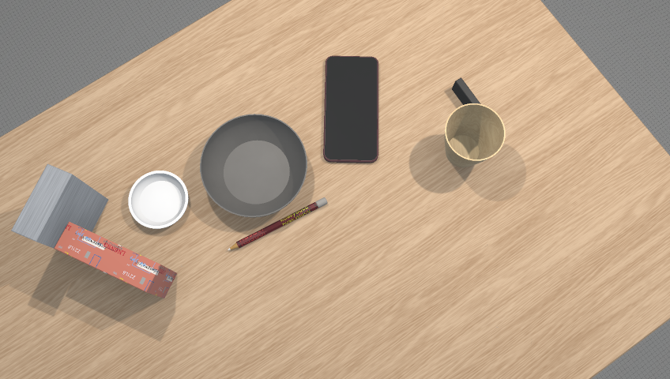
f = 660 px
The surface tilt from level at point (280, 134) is 51 degrees.
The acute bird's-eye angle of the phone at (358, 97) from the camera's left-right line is 89 degrees.
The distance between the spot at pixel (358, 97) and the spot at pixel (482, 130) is 17.1 centimeters.
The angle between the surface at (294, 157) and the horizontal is 46 degrees.
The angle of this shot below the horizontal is 76 degrees.
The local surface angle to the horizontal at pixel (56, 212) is 89 degrees.
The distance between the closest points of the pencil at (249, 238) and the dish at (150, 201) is 7.3 centimeters.
